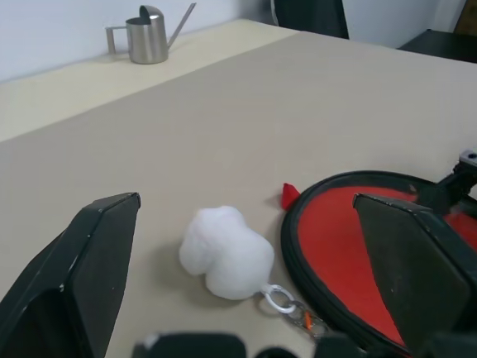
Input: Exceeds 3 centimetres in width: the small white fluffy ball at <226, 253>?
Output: Yep
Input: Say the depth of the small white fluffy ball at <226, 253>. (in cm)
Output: 21.0 centimetres
